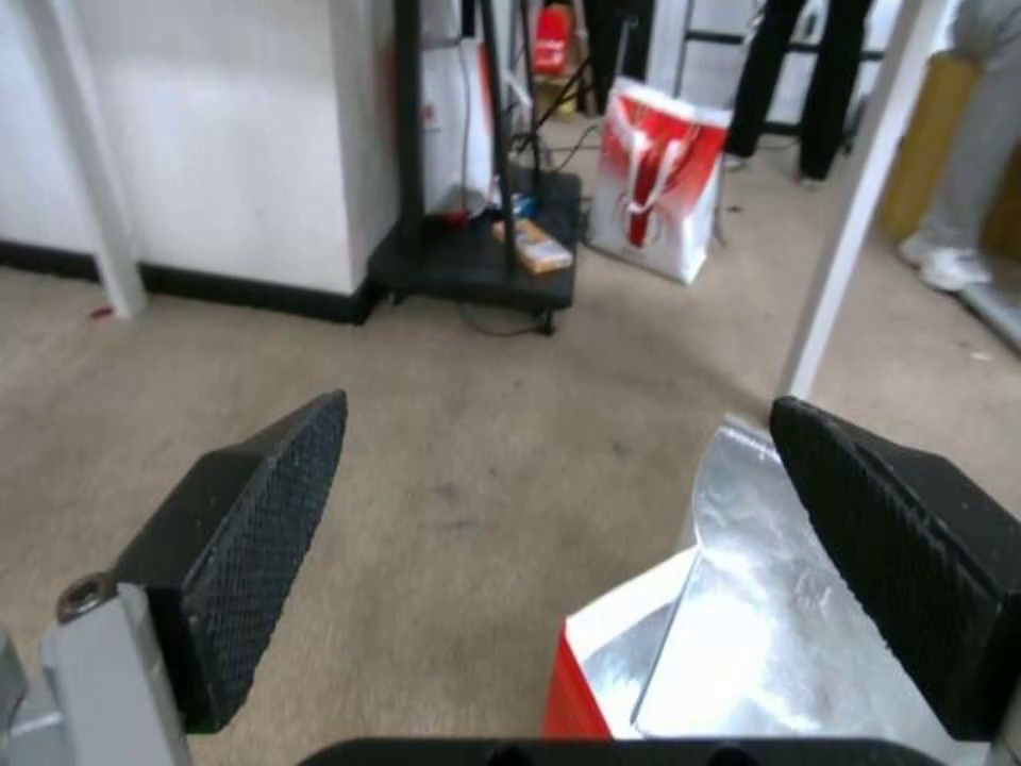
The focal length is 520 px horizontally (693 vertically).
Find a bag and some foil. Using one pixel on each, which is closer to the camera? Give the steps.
Bag: pixel (657, 182), depth ≈ 119.7 cm
Foil: pixel (771, 650), depth ≈ 36.9 cm
Compare the depths: 36.9 < 119.7
Answer: foil
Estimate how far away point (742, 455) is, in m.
0.344
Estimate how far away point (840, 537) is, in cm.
9.9
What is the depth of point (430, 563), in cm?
63.8
